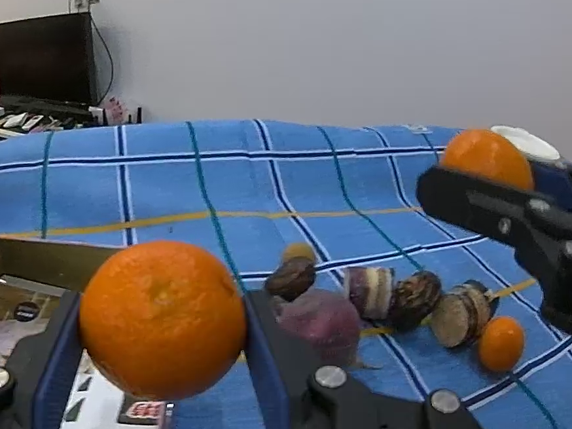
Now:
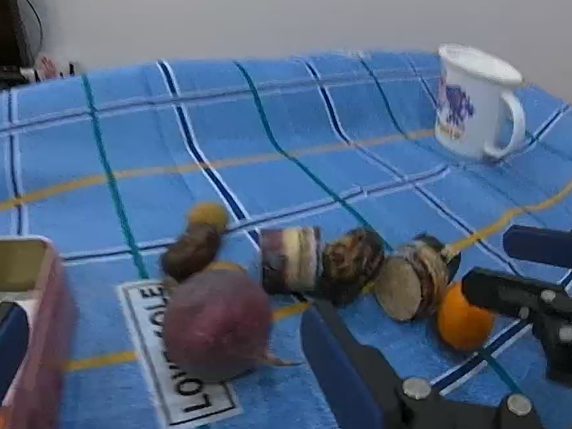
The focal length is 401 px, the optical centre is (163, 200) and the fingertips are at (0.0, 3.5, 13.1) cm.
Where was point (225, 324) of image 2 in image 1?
[332, 328]
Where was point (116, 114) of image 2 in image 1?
[217, 161]
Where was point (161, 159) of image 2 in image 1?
[255, 205]
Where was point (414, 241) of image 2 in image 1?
[464, 284]
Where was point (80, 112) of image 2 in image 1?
[185, 154]
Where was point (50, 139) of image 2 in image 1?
[156, 174]
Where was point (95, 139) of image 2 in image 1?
[198, 180]
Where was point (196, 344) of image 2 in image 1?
[309, 342]
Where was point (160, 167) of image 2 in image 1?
[254, 212]
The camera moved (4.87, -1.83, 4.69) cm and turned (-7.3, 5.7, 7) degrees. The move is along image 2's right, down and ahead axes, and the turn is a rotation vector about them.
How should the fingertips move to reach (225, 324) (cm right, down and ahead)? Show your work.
Same point in image 1: (332, 328)
Lens distortion: too large to triangulate
Depth ≈ 15.4 cm
Right of the camera ≈ 2.5 cm
Down from the camera ≈ 5.0 cm
From the fingertips = (right, down, depth) − fingertips = (2.5, 5.0, 15.4) − (0.0, 3.5, 13.1) = (2.5, 1.5, 2.3) cm
Would the fingertips close on that exact spot? no
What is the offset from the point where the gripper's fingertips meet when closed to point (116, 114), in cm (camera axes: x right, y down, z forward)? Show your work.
Same point in image 1: (217, 161)
Lens distortion: small
With the camera's turn undone = (217, 161) rotated by (7.3, -5.7, -7) degrees = (169, 105)
Parallax in x = 169 − 116 = 53 px
Pixels from centre = 169 − 163 = 6 px
Depth = (focal length × move right − pixels from centre × move ahead) ÷ parallax = (401 × 4.87 − 6 × 4.69) ÷ 53 = (1952.87 − 28.14) ÷ 53 = 1924.73 ÷ 53 = 36.3 cm
Right of the camera = (x − centre x) × depth ÷ focal length = (116 − 163) × 36.3 ÷ 401 = -4.3 cm
Down from the camera = (y − centre y) × depth ÷ focal length = (114 − 200) × 36.3 ÷ 401 = -7.8 cm
From the fingertips = (right, down, depth) − fingertips = (-4.3, -7.8, 36.3) − (0.0, 3.5, 13.1) = (-4.3, -11.3, 23.2) cm
Would the fingertips close on that exact spot? no
